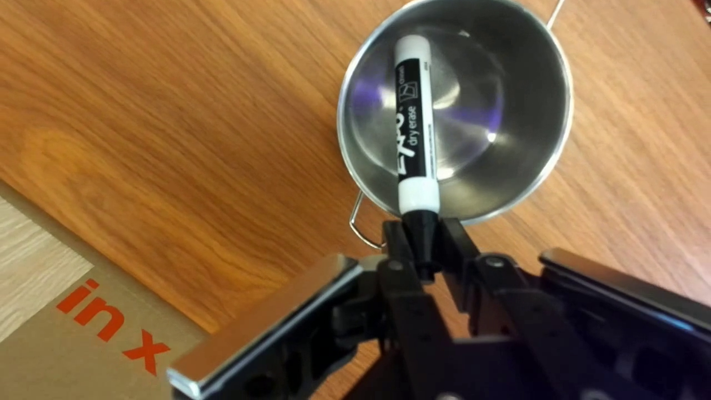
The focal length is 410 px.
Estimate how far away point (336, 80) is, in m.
0.233
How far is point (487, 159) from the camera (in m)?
0.223
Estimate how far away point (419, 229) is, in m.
0.166
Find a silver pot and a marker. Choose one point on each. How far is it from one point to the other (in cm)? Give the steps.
Silver pot: at (502, 81), depth ≈ 21.4 cm
Marker: at (418, 186), depth ≈ 17.2 cm
Gap across the image ≈ 7.6 cm
Depth gap = 21.4 - 17.2 = 4.2 cm
Total distance = √(gap across the image² + depth gap²) = √(7.6² + 4.2²) = 8.7 cm
